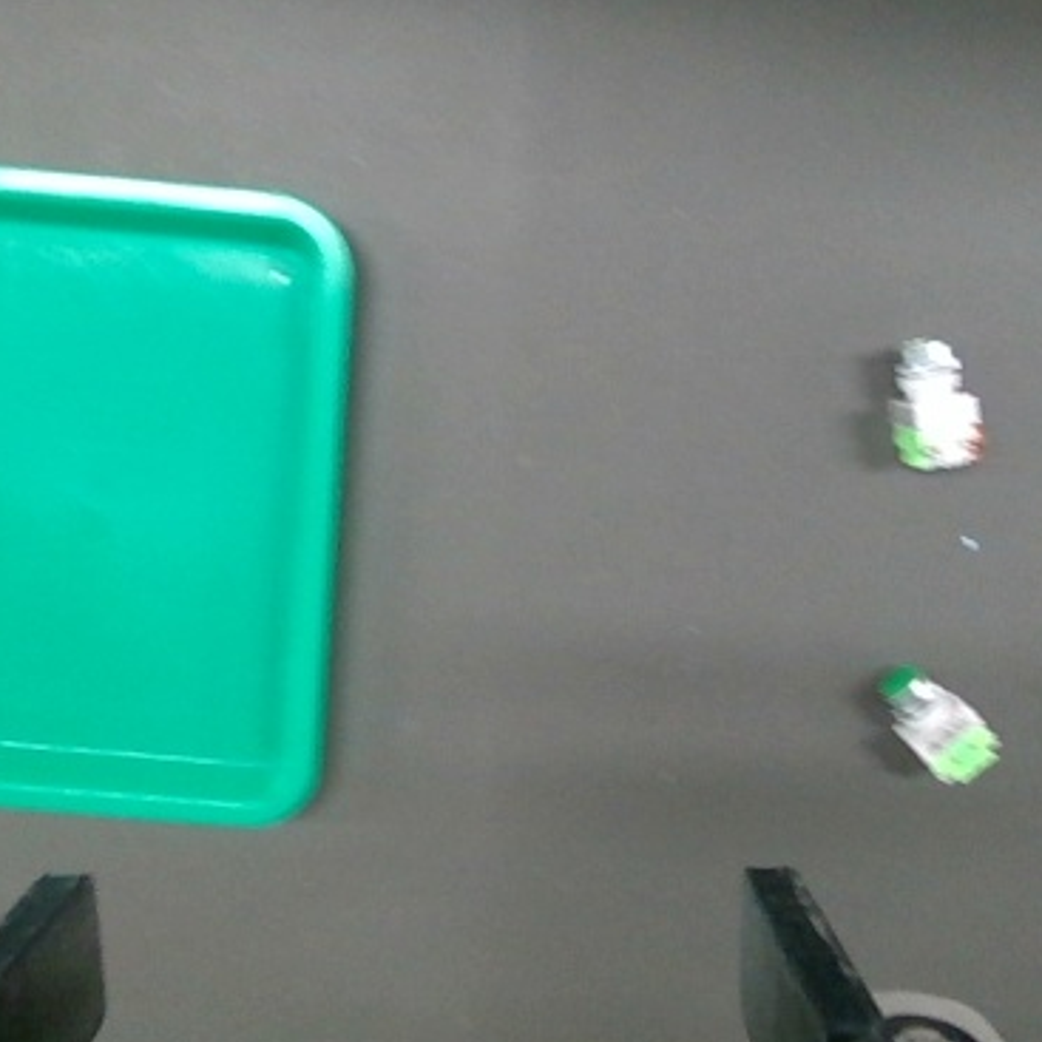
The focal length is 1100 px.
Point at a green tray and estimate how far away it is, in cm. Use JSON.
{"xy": [75, 486], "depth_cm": 58.8}
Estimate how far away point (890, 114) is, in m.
0.565
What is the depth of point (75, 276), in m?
0.570
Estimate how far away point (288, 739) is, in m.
0.588
